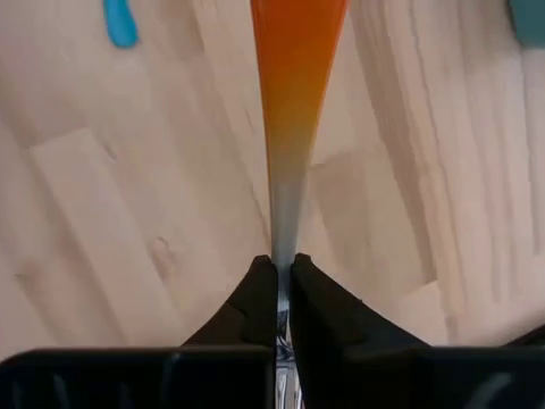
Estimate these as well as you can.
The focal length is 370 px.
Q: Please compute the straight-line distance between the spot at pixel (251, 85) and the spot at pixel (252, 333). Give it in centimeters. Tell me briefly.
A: Best guess: 23.3 centimeters.
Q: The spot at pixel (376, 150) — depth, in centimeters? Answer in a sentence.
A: The depth is 31.0 centimeters.
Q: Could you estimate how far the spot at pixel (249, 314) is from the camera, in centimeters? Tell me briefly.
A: Somewhere near 6.9 centimeters.
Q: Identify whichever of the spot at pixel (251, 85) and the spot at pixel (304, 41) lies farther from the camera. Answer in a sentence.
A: The spot at pixel (251, 85) sits farther back.
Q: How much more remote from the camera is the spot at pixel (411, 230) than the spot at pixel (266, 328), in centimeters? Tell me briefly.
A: 27.7 centimeters, approximately.
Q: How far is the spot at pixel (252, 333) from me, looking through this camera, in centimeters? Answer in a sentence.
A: Its depth is about 6.2 centimeters.
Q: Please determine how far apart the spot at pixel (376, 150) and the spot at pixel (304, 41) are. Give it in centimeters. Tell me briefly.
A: Around 24.7 centimeters.
